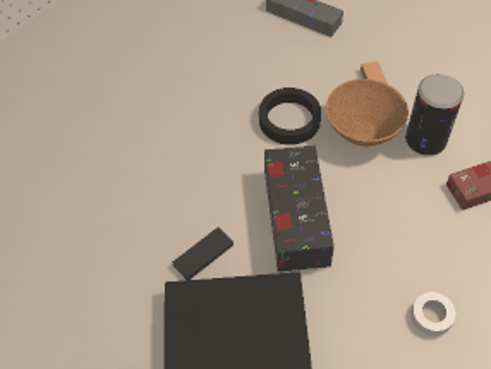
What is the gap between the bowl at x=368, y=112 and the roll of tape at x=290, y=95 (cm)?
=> 2.1
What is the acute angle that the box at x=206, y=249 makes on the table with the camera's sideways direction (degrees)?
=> 42
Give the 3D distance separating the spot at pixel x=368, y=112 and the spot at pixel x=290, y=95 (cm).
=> 12.9
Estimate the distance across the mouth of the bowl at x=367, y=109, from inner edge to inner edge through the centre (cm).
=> 11.8
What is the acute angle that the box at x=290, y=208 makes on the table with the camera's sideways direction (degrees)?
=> 85
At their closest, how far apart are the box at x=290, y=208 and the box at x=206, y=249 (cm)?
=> 5.8
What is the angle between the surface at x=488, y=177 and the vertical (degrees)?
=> 90
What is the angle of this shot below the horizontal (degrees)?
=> 56
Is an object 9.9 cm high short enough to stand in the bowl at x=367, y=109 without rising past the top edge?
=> Nope.
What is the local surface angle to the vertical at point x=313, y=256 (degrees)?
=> 2
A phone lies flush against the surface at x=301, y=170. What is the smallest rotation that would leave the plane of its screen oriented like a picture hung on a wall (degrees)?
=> 90
